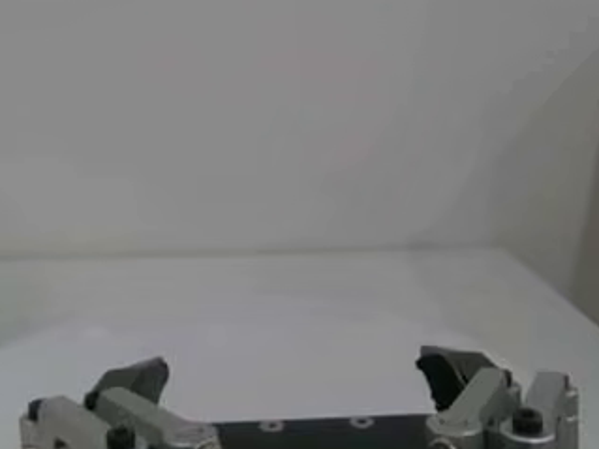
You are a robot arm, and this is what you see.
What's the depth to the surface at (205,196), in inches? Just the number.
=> 23.6
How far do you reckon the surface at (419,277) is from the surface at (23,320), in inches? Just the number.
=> 12.9
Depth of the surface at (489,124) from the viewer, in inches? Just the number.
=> 23.4
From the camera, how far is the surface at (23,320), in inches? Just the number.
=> 18.1
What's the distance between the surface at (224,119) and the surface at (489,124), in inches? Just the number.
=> 9.8
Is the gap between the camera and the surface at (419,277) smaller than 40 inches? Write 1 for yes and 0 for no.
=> 1
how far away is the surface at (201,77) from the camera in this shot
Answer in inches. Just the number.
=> 22.2
